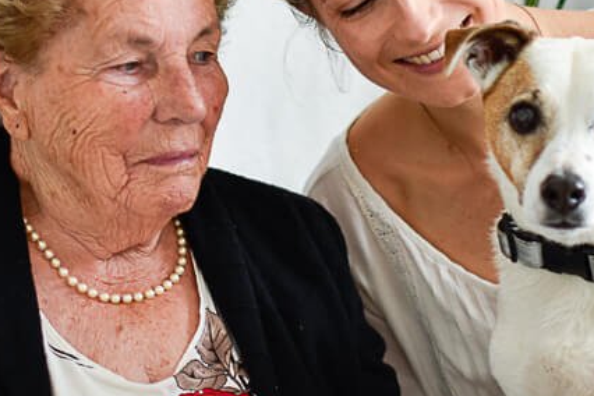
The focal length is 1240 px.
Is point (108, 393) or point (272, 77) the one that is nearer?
point (108, 393)

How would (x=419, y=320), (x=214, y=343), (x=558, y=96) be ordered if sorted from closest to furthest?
(x=558, y=96) < (x=214, y=343) < (x=419, y=320)

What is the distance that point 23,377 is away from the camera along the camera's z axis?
132 cm

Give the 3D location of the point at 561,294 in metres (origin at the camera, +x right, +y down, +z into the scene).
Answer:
(0.27, 0.10, 1.25)

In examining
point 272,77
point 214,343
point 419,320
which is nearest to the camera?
point 214,343

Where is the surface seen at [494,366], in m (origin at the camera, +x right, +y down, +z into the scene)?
(0.21, 0.18, 1.32)

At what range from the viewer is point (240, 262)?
1.43 m

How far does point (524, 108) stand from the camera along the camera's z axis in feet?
3.97

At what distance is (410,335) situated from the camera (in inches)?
65.3

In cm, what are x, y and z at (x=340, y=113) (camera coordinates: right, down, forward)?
(9, -17, 248)

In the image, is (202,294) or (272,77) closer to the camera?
(202,294)

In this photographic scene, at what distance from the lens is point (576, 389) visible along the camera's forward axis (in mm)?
1241

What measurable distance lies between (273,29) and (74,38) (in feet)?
3.35

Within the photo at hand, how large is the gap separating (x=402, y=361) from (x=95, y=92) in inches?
23.6

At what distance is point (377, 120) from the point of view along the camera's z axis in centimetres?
173

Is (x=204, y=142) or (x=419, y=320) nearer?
(x=204, y=142)

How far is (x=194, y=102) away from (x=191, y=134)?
0.13 feet

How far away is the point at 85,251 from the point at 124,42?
250mm

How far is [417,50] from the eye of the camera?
1.41 meters

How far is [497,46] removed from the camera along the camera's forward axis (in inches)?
49.5

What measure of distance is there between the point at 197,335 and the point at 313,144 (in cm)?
109

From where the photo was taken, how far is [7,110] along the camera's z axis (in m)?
1.42

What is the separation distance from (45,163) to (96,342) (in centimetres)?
21
